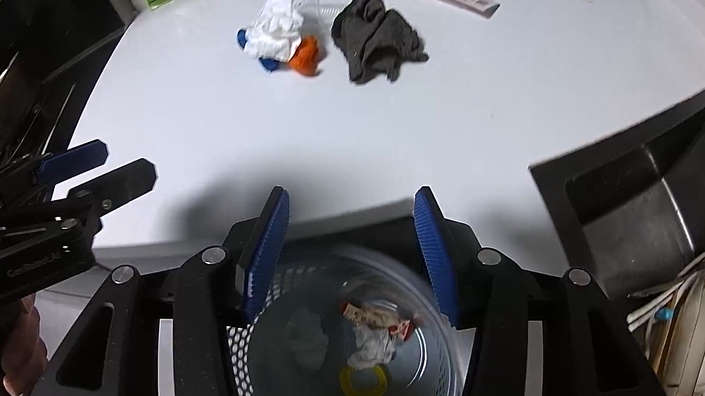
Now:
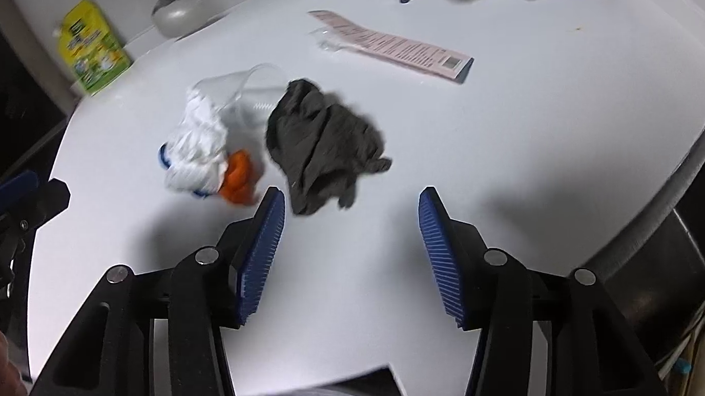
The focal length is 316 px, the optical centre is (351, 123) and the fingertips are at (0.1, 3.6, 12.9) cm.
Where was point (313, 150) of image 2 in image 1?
[374, 33]
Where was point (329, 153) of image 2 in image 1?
[386, 35]
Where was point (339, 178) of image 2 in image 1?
[390, 56]
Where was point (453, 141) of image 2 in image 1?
[477, 52]
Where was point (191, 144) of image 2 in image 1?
[272, 23]
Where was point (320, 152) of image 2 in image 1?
[379, 34]
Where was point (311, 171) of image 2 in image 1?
[371, 44]
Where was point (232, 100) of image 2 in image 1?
out of view
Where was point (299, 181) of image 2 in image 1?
[360, 52]
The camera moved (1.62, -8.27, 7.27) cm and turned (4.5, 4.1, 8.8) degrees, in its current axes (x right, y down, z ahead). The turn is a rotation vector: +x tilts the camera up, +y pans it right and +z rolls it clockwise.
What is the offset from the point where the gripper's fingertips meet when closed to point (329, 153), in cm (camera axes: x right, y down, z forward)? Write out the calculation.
In image 1: (386, 35)
Lens distortion: small
With the camera's turn undone = (386, 35) rotated by (-4.5, -4.1, -8.8) degrees = (351, 59)
Parallax in y = 59 - 153 = -94 px
Pixels from centre = 59 - 123 = -64 px
Depth = (focal length * move down - pixels from centre * move ahead) / parallax = (316 * (-8.27) - (-64) * 7.27) / (-94) = (-2613.32 - (-465.28)) / (-94) = -2148.04 / (-94) = 22.9 cm
Right of the camera = (x - centre x) * depth / focal length = (329 - 351) * 22.9 / 316 = -1.6 cm
Down from the camera = (y - centre y) * depth / focal length = (153 - 123) * 22.9 / 316 = 2.2 cm
From the fingertips = (right, down, depth) - fingertips = (-1.6, 2.2, 22.9) - (0.1, 3.6, 12.9) = (-1.7, -1.4, 10.0) cm
If I closed now, would that point be between the fingertips? no
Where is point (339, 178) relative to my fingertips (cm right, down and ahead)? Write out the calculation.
In image 1: (390, 56)
Lens distortion: small
With the camera's turn undone = (390, 56) rotated by (-4.5, -4.1, -8.8) degrees = (358, 78)
Parallax in y = 78 - 178 = -100 px
Pixels from centre = 78 - 123 = -45 px
Depth = (focal length * move down - pixels from centre * move ahead) / parallax = (316 * (-8.27) - (-45) * 7.27) / (-100) = (-2613.32 - (-327.15)) / (-100) = -2286.17 / (-100) = 22.9 cm
Right of the camera = (x - centre x) * depth / focal length = (339 - 351) * 22.9 / 316 = -0.9 cm
Down from the camera = (y - centre y) * depth / focal length = (178 - 123) * 22.9 / 316 = 4.0 cm
From the fingertips = (right, down, depth) - fingertips = (-0.9, 4.0, 22.9) - (0.1, 3.6, 12.9) = (-1.0, 0.4, 10.0) cm
If I closed now, would that point be between the fingertips? no
